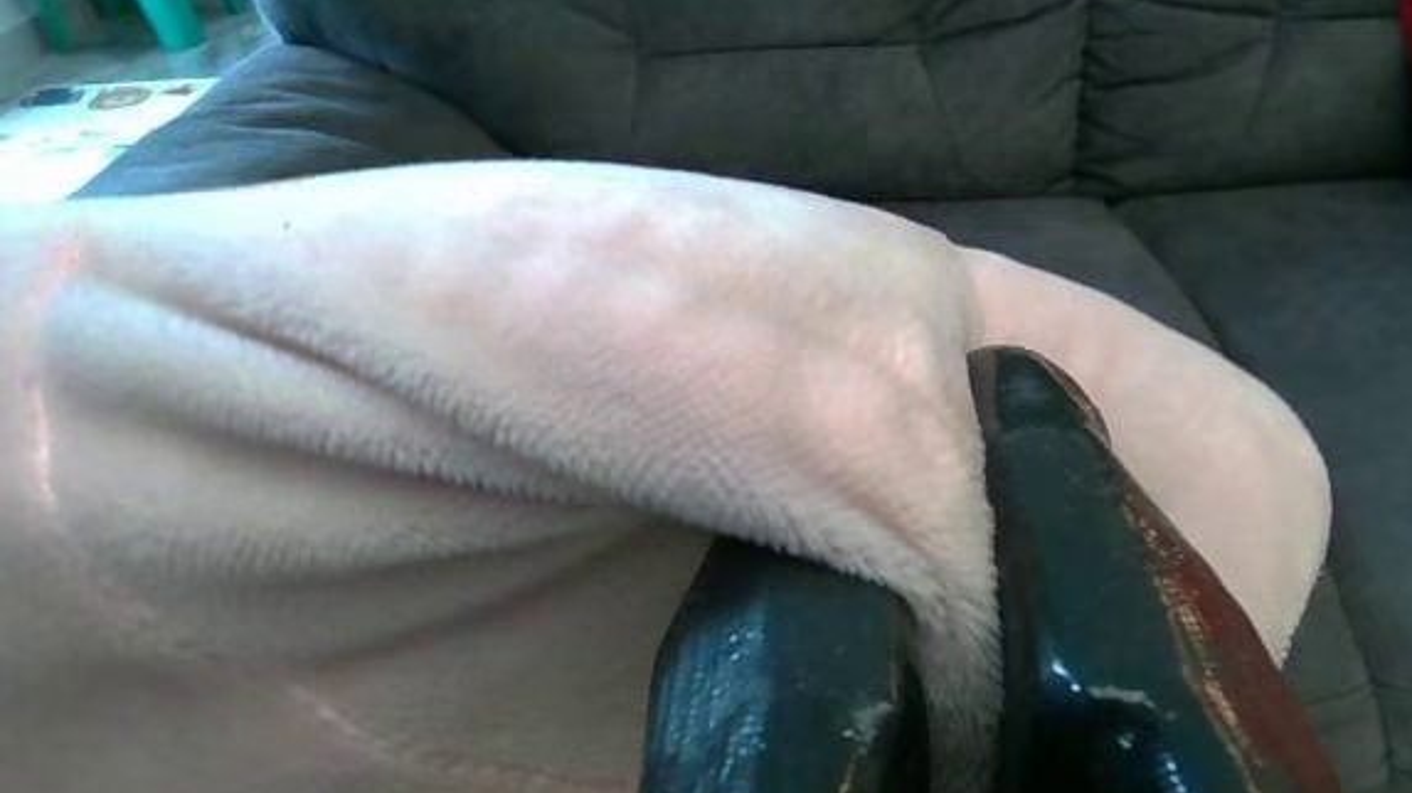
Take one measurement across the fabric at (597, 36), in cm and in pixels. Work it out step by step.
Real size ≈ 65.6 cm
Endpoints: (284, 36), (1080, 36)
Size in pixels = 1080 - 284 = 796 px
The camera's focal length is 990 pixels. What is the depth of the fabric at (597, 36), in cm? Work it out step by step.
Depth = focal length × real size / size in pixels = 990 × 65.6 / 796 = 81.6 cm
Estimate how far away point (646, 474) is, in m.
0.062
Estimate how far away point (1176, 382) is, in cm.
10.0
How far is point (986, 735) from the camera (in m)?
0.060
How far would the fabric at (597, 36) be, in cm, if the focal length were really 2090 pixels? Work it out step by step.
Depth = focal length × real size / size in pixels = 2090 × 65.6 / 796 = 172.2 cm
